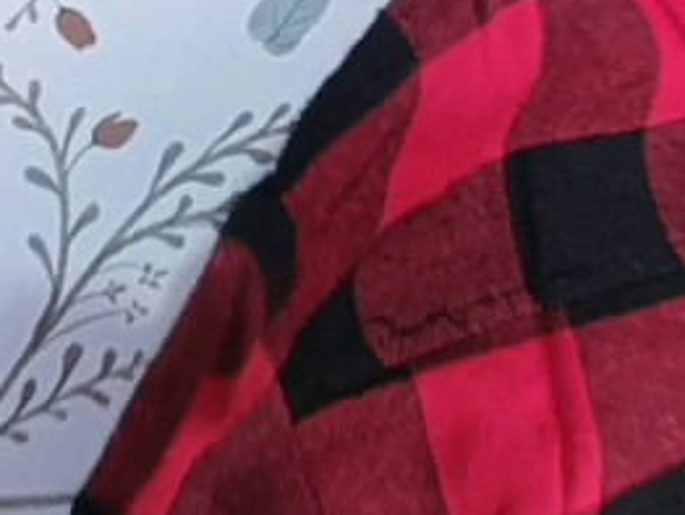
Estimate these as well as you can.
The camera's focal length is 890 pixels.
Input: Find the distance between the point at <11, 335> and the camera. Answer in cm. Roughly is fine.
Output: about 16 centimeters
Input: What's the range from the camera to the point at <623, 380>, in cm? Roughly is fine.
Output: about 18 centimeters
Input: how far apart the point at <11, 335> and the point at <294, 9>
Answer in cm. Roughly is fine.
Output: about 9 centimeters
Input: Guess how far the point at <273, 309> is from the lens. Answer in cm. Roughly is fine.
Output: about 17 centimeters
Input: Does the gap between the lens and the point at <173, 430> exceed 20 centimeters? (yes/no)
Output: no
